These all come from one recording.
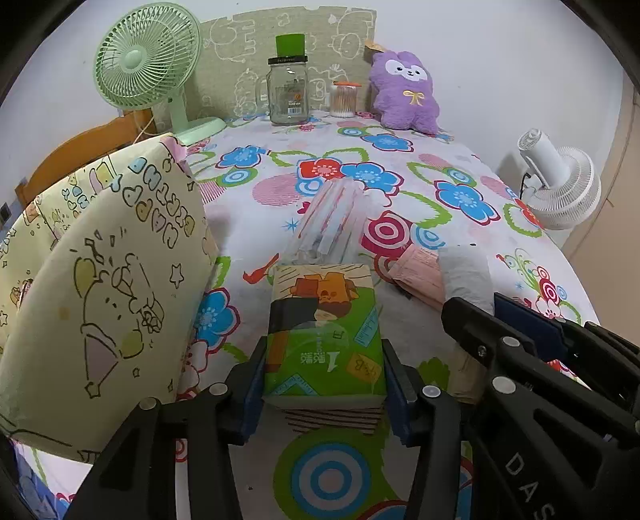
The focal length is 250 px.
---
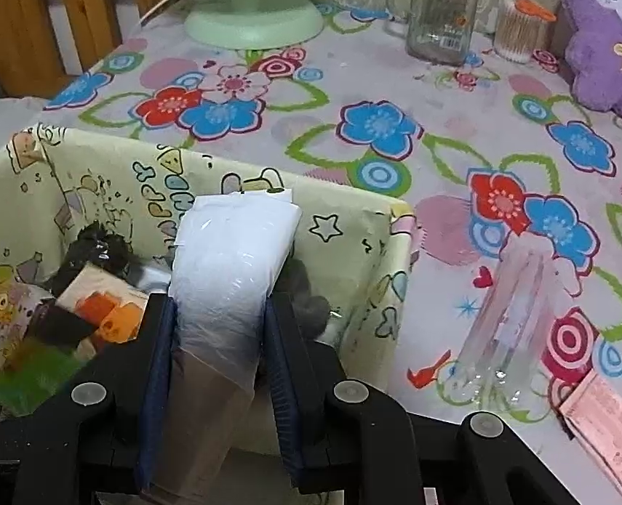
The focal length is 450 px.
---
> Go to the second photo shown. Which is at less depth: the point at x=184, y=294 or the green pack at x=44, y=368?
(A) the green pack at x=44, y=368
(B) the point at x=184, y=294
(B) the point at x=184, y=294
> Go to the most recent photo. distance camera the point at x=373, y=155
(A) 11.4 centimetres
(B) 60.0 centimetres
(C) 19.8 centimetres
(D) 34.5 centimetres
(D) 34.5 centimetres
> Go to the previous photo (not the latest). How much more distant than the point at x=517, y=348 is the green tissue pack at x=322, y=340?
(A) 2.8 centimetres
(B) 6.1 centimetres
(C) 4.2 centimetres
(C) 4.2 centimetres
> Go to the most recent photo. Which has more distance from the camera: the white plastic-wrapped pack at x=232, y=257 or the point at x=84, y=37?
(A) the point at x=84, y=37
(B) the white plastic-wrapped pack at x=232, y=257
(A) the point at x=84, y=37
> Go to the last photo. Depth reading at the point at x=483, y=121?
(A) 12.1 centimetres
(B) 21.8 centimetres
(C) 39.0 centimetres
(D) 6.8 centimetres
(C) 39.0 centimetres
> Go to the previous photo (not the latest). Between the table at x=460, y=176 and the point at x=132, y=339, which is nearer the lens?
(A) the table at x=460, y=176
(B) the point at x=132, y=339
(B) the point at x=132, y=339
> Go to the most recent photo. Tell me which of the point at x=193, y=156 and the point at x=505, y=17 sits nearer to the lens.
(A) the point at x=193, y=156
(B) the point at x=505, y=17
(A) the point at x=193, y=156
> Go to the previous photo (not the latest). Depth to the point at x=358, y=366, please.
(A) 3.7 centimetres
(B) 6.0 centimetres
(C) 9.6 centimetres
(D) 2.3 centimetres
(C) 9.6 centimetres
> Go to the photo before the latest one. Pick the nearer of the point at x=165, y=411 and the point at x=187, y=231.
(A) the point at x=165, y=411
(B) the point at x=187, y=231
(A) the point at x=165, y=411
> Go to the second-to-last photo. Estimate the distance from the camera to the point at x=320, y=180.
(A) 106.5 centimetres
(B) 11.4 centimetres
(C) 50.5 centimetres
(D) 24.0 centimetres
(D) 24.0 centimetres
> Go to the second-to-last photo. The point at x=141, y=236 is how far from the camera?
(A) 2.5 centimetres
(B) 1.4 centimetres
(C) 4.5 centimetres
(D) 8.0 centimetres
(D) 8.0 centimetres
